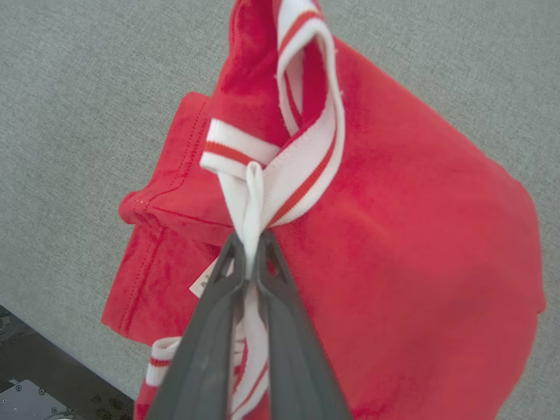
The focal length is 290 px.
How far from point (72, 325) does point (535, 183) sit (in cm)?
31.8

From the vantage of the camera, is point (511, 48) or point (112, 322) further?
point (511, 48)

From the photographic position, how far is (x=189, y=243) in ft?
0.539

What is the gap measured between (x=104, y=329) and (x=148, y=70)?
0.174 metres

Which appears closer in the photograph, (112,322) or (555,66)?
(112,322)

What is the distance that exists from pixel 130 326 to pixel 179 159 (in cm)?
10.6

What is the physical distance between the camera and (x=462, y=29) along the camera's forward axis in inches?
8.16

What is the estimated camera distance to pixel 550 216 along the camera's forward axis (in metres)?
0.185

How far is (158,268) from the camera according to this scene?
0.166 m

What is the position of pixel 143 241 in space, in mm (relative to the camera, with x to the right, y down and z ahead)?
(-82, 19, 166)

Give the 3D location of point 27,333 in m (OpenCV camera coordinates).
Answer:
(-0.366, 0.180, 0.378)

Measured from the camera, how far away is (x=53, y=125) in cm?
17.6

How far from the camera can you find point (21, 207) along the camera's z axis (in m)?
0.177

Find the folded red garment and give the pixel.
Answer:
(413, 234)

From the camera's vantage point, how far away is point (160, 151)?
0.576 feet

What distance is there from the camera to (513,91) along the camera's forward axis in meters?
0.200

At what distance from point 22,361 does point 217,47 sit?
1.559ft

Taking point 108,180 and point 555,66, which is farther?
point 555,66
